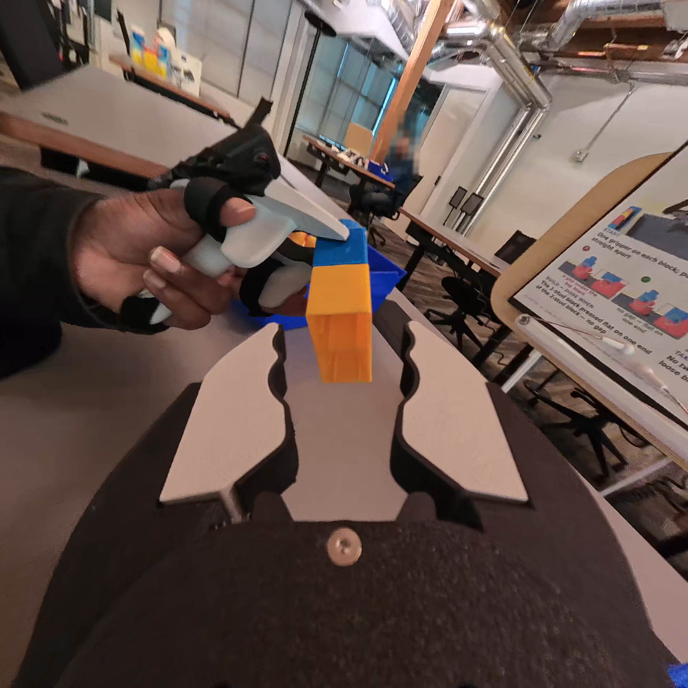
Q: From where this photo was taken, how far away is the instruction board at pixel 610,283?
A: approx. 0.302 m
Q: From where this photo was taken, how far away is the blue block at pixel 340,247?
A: approx. 0.169 m
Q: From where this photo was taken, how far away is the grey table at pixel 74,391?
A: approx. 0.230 m
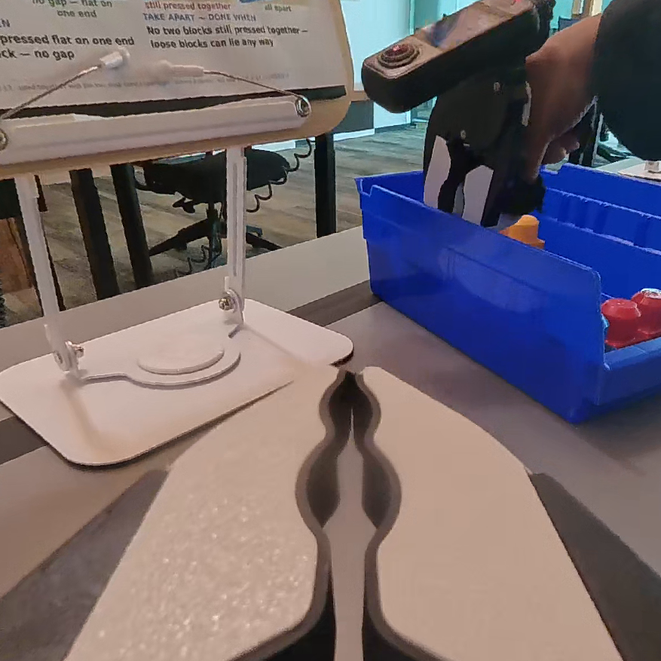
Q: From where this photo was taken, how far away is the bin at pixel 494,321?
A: approx. 0.410 m
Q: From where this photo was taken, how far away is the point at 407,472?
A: approx. 0.093 m
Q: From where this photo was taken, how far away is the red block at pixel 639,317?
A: approx. 0.387 m
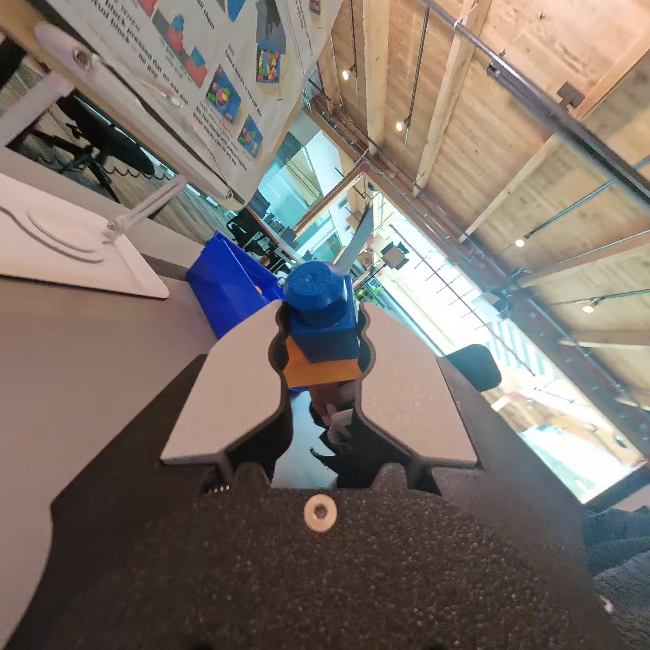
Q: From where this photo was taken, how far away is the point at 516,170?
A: approx. 3.254 m
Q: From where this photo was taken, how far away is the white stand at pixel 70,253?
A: approx. 0.288 m
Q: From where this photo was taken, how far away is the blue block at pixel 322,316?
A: approx. 0.118 m
